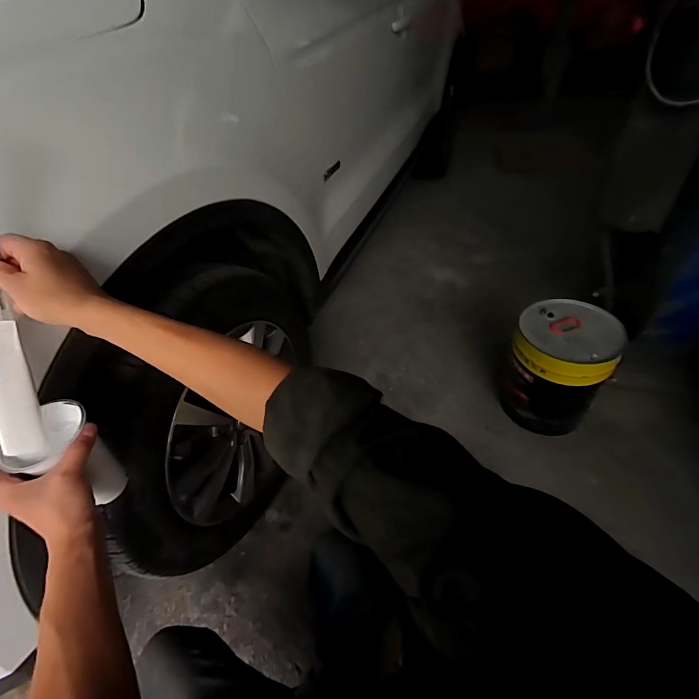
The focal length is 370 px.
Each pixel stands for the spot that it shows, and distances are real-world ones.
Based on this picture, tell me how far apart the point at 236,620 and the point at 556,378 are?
996 millimetres

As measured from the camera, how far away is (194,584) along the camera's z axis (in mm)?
939

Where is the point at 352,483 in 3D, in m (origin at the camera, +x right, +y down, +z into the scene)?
(0.002, 0.104, 0.283)

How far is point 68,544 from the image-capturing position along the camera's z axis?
1.150 ft

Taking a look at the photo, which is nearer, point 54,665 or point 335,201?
point 54,665

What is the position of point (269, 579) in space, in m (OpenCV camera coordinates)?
(-0.206, 0.589, 0.937)

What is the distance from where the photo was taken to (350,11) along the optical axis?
0.99m

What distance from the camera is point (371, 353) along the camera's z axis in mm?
1565

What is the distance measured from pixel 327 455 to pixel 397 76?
147.4 cm

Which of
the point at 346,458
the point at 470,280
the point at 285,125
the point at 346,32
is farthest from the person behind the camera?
the point at 470,280

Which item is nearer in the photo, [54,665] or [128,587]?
[54,665]

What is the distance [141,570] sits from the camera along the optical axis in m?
0.69

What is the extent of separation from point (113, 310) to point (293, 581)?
857 mm

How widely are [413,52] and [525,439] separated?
144.4 centimetres

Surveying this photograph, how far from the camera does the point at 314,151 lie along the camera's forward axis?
959 millimetres

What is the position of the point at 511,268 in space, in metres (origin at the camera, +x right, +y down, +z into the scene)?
(0.579, -0.290, 1.303)

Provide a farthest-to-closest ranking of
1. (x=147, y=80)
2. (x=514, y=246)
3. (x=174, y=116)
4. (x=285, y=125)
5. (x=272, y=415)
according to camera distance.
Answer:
(x=514, y=246) → (x=285, y=125) → (x=174, y=116) → (x=147, y=80) → (x=272, y=415)

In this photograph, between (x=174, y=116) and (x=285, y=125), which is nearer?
(x=174, y=116)

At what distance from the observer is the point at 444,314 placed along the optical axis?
1.60 m

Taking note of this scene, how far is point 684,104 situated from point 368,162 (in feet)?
2.62

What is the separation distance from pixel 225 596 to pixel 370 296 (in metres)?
1.30

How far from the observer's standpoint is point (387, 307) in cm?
169.9

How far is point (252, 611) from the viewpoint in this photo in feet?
2.91
